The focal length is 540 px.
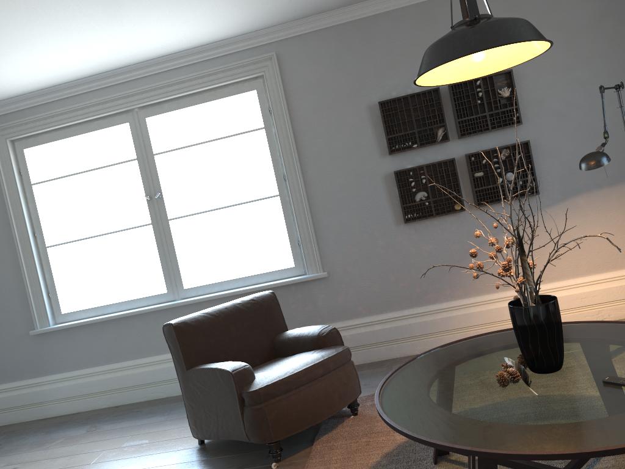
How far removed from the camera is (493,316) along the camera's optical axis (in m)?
4.15

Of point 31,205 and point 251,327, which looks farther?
point 31,205

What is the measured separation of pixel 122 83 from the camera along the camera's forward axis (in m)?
4.49

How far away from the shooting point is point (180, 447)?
340 centimetres

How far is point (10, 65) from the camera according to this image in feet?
12.6

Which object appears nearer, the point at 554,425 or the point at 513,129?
the point at 554,425

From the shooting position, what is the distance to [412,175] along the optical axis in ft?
13.6

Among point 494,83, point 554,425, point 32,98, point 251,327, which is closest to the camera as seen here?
point 554,425

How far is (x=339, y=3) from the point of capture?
403 cm

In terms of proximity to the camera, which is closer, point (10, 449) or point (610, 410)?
point (610, 410)

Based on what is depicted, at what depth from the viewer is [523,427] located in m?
1.65

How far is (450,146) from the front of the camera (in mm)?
4158

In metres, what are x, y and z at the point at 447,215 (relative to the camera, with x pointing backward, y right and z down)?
(-4.19, 1.05, -0.12)

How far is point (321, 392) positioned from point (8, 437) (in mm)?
3024

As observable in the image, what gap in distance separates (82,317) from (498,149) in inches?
147

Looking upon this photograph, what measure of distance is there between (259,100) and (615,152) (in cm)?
273

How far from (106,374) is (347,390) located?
255 centimetres

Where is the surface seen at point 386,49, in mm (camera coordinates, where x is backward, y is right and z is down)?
(-4176, 567, -1402)

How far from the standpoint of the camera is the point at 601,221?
404 centimetres

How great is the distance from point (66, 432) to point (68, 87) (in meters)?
2.78

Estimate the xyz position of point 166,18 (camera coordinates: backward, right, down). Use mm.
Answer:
(-3617, -977, -1423)

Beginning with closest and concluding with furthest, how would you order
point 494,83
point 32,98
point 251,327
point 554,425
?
point 554,425 < point 251,327 < point 494,83 < point 32,98

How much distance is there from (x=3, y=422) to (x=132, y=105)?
3.02 meters
